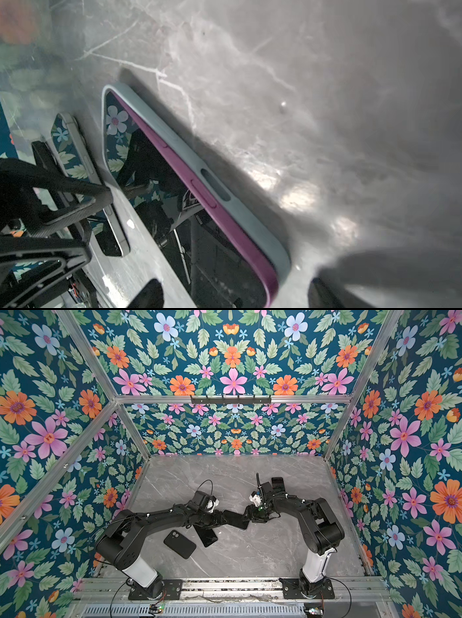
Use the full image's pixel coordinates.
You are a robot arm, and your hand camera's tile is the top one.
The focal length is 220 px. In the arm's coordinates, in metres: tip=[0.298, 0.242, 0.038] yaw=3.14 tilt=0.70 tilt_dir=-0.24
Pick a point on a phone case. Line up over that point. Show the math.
Phone case: pixel (256, 238)
Spot straight below the gripper: (245, 273)
Gap right in the picture ≈ 0.002 m
Gap up in the picture ≈ 0.015 m
Picture right, in the arm's axes = (cos(yaw), sin(yaw)) = (cos(3.14), sin(3.14)) = (-1.000, 0.002)
Picture up, in the arm's axes = (-sin(yaw), cos(yaw)) = (-0.002, -1.000)
Move = gap right × picture right + gap up × picture up = 0.002 × (-1.000, 0.002) + 0.015 × (-0.002, -1.000) = (-0.002, -0.015) m
Target = tip + move = (0.298, 0.242) + (-0.002, -0.015) = (0.296, 0.227) m
Length of the move = √((-0.002)² + (-0.015)²) = 0.015 m
Lined up to begin with (within 0.02 m)? 0.015 < 0.02, so yes
